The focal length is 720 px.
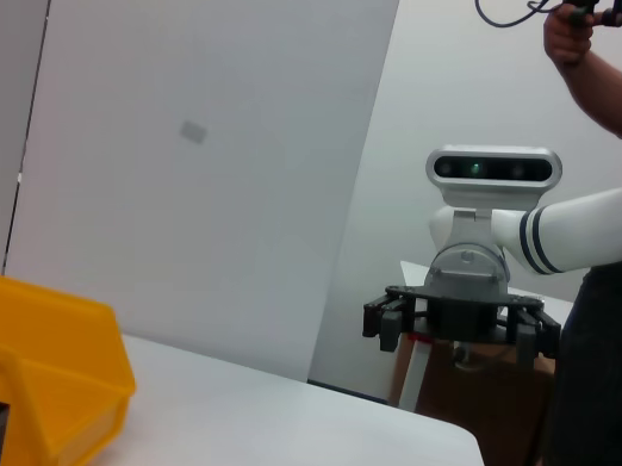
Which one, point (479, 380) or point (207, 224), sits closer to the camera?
point (207, 224)

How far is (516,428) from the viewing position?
257.4cm

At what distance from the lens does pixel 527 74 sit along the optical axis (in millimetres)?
2761

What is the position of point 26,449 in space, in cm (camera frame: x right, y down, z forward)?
(-17.5, 13.4, 44.2)

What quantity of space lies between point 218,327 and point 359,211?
2.004 meters

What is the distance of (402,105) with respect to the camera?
2.803 metres

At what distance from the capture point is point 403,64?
278.4 centimetres

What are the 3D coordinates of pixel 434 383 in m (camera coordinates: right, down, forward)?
(0.426, 0.521, 2.532)

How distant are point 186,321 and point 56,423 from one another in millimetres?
341

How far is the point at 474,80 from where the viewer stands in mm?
2774

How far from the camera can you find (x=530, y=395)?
2.558 meters

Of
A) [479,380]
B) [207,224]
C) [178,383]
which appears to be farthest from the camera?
[479,380]

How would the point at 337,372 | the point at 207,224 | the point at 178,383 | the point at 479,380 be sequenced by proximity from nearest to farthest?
the point at 178,383
the point at 207,224
the point at 479,380
the point at 337,372

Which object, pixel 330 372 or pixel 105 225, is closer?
pixel 105 225

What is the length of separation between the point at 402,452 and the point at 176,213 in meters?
0.379

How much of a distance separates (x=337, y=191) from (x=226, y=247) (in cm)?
15.0

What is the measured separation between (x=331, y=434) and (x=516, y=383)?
196.8cm

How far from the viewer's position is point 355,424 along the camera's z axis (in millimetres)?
777

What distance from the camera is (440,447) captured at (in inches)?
30.45

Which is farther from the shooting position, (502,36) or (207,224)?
(502,36)

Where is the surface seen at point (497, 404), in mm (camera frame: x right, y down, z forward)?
(647, 598, 2560)

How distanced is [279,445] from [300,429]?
1.98 inches

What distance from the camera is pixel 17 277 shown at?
0.898m
